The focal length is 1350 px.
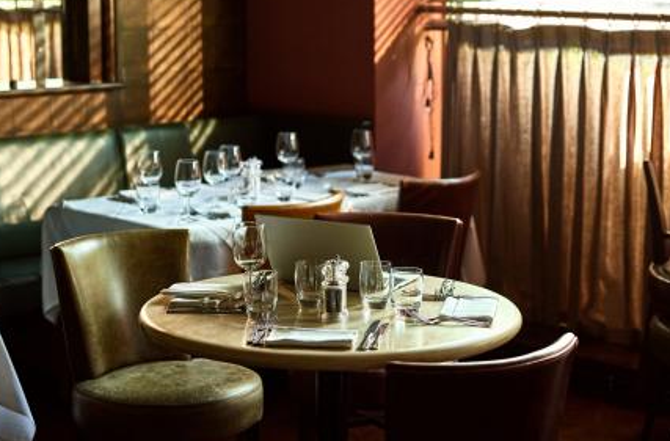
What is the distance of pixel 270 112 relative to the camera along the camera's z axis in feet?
22.0

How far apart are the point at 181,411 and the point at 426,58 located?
10.1 feet

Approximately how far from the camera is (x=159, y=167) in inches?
196

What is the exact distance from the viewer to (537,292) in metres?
5.76

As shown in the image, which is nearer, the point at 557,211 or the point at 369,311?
the point at 369,311

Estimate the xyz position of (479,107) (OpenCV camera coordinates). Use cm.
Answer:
(63, -49, 587)

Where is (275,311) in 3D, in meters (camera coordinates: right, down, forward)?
(-0.15, 0.22, 3.36)

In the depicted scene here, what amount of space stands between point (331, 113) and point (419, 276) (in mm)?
2920

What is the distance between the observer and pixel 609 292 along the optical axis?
553 centimetres

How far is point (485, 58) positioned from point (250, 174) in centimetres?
128

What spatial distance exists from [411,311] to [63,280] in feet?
3.35

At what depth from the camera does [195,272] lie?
184 inches

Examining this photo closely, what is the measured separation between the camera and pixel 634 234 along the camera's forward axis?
213 inches

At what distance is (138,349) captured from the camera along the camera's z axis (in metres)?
3.95

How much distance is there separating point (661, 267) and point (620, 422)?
59 cm

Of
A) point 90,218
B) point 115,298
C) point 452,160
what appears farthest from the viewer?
point 452,160

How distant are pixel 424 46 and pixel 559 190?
1076 mm

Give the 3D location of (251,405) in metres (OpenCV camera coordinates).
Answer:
(-0.23, 0.50, 3.71)

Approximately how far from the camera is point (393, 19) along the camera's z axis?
239 inches

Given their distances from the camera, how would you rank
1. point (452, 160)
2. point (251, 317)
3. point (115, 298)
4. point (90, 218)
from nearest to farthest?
point (251, 317) < point (115, 298) < point (90, 218) < point (452, 160)

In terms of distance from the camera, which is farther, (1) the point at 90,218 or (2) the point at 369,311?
(1) the point at 90,218

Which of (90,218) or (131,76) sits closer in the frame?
(90,218)

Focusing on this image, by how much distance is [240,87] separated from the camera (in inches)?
268
